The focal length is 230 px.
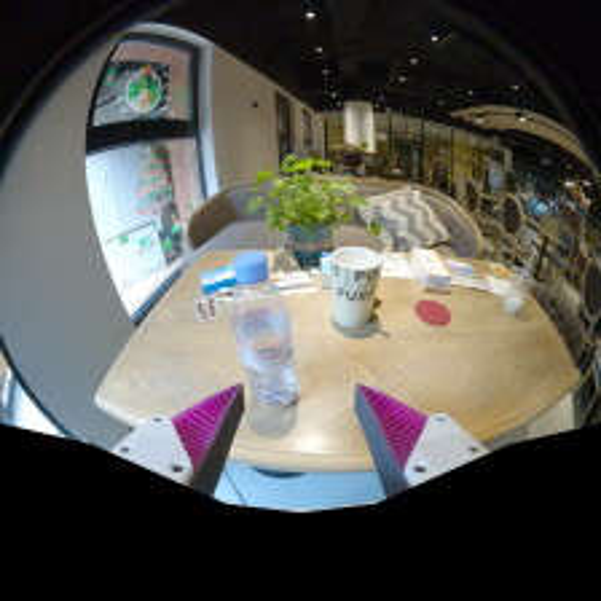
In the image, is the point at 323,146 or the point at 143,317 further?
the point at 323,146

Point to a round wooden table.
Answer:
(403, 368)

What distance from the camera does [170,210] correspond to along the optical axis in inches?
51.89

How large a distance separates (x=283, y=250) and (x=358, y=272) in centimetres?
32.8

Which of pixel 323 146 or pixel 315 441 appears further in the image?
pixel 323 146

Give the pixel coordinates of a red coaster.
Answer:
[433, 312]

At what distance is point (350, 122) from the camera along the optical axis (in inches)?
154.51

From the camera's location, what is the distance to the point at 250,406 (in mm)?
308

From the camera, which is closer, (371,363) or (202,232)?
(371,363)

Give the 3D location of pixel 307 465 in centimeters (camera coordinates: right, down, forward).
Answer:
(0.6, 20.6, 23.6)

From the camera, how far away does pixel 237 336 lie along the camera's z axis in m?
0.23

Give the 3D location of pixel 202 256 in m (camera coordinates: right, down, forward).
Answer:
(-0.348, -0.150, 0.761)

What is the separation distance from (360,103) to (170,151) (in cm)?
459.5

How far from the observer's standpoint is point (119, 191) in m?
0.83

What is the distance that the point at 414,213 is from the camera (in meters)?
1.25

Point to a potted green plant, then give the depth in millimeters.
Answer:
(309, 199), 545 millimeters

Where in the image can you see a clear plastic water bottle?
(264, 344)

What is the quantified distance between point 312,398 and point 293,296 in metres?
0.26

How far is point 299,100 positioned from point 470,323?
5348 millimetres

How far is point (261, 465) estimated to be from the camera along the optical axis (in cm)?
23.9

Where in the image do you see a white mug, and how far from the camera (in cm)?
(355, 285), 37.9 cm

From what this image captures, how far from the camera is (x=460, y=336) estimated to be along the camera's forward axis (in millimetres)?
393
